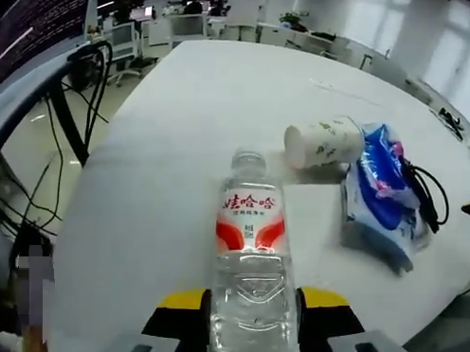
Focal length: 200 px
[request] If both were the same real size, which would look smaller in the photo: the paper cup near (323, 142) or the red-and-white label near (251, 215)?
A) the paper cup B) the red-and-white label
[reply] A)
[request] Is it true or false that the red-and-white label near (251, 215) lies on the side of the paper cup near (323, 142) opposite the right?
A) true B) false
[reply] A)
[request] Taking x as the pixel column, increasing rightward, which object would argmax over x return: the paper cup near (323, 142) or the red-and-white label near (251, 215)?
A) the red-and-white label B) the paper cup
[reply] B)
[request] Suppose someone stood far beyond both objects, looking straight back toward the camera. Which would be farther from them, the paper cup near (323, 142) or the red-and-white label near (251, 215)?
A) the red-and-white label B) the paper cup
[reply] A)
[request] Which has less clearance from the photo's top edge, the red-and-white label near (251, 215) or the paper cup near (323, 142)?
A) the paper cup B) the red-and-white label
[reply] A)
